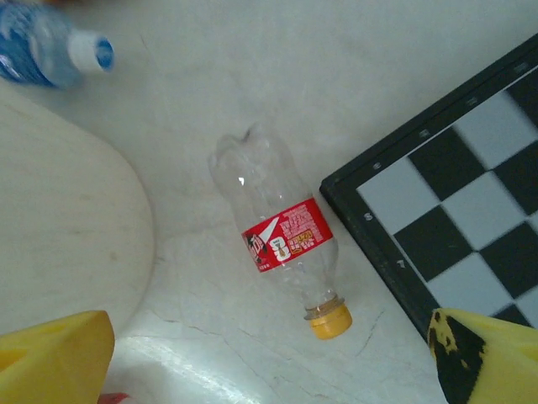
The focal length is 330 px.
> Need the left-right offset of the checkerboard at pixel 471,210 wrt the fingertips. I need it in m. Answer in JSON. Positive means right.
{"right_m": 0.139}
> what depth is the checkerboard at pixel 471,210 at
I need it in m. Answer in JSON.
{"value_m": 0.225}
